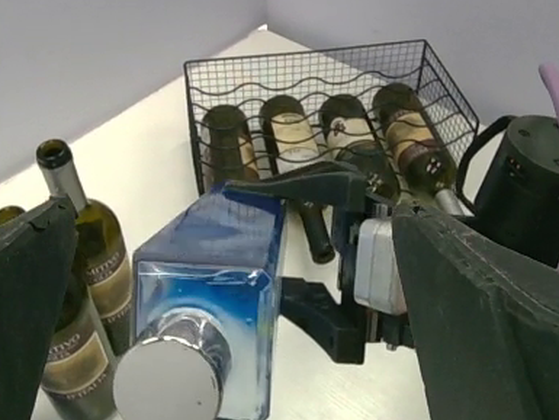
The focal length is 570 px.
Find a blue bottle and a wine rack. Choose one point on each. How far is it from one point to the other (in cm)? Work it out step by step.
Blue bottle: pixel (196, 366), depth ≈ 17.2 cm
Wine rack: pixel (309, 76), depth ≈ 105.2 cm
Gap in the image plane ≈ 21.9 cm
Depth gap = 105.2 - 17.2 = 88.0 cm
Distance = √(gap in the image plane² + depth gap²) = √(21.9² + 88.0²) = 90.7 cm
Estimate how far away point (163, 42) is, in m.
1.00
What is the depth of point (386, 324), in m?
0.29
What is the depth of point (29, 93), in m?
0.83
